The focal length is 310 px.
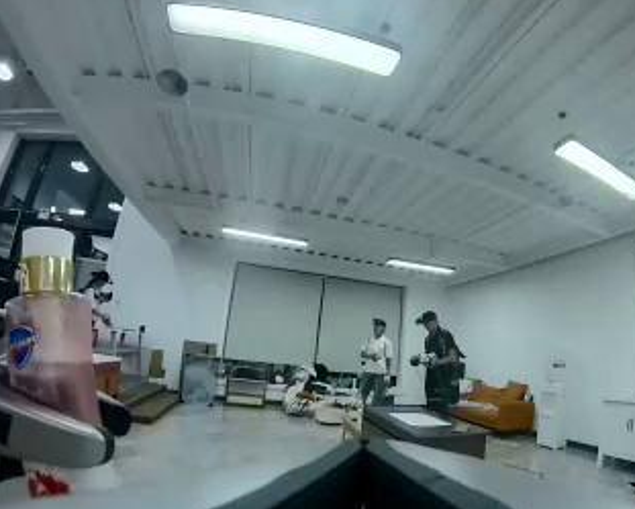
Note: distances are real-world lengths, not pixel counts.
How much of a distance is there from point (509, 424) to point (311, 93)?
4.51 meters

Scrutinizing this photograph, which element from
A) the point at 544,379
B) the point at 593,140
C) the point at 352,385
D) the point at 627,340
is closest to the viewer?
the point at 593,140

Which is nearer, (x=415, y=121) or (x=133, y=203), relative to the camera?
(x=415, y=121)

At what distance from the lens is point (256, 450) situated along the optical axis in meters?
2.83

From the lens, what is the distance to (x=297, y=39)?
1.41 m

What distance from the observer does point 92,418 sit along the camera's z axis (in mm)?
171

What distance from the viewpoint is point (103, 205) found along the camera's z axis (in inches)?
242.24

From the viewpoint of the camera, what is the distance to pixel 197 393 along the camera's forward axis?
4.64 metres

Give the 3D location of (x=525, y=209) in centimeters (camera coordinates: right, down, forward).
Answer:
(234.6, -57.7, 303.4)

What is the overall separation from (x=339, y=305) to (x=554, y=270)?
12.361 ft

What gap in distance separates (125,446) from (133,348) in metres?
2.78

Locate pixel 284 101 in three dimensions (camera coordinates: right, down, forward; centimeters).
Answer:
(-26.4, -114.5, 224.8)

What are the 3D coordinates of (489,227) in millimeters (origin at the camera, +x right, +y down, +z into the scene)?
(2230, -397, 3660)

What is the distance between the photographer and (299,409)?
4.57m

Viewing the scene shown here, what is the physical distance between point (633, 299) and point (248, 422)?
5.17 meters

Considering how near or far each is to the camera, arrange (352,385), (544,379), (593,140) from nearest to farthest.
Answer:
1. (593,140)
2. (544,379)
3. (352,385)

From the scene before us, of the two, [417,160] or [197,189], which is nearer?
[417,160]

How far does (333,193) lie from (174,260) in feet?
11.76

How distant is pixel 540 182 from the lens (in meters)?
2.52

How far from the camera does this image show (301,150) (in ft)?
9.40

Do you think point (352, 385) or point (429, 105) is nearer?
point (429, 105)

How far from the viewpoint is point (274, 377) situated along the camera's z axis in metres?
5.38

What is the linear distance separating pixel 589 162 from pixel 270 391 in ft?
17.99
